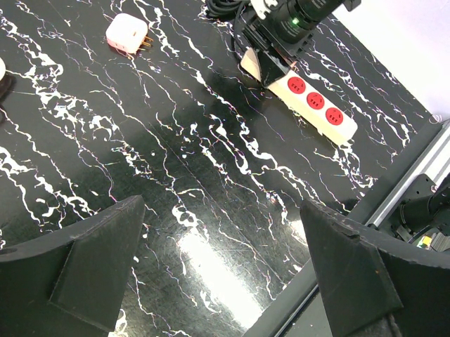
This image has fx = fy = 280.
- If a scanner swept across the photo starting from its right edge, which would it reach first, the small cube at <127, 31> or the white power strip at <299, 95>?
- The white power strip.
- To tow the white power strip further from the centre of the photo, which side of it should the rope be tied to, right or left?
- Right.
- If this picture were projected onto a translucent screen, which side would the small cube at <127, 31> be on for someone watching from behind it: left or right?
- Right.
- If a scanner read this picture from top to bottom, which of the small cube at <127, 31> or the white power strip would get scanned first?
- The small cube.
